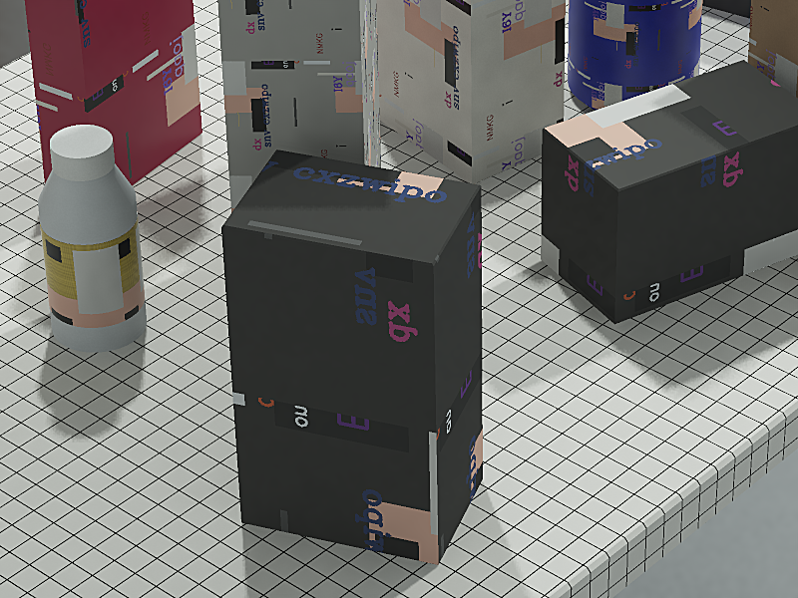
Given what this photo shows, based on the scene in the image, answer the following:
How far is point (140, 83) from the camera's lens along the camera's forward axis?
4.968 ft

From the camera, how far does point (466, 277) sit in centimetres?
124.0

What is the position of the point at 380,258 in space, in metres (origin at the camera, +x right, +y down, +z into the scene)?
(-0.008, -0.017, 1.196)

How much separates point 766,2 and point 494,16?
13.9 centimetres

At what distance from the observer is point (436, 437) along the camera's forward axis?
124.0cm

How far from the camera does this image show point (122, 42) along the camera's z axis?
4.885ft

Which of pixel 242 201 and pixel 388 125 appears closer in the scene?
pixel 242 201

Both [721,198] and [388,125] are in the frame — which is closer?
[721,198]

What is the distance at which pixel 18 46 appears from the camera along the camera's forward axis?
3.270m

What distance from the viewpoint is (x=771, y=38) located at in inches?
57.77

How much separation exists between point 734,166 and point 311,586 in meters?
0.313

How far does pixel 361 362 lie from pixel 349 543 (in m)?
0.104

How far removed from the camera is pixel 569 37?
1585 millimetres

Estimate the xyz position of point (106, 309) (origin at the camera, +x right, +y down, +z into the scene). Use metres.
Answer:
(-0.142, 0.005, 1.405)

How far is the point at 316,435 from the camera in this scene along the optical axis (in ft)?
4.144

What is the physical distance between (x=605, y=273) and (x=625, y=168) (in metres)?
0.056

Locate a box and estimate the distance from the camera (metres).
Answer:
(671, 190), 1.401 metres

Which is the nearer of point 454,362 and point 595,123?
point 454,362
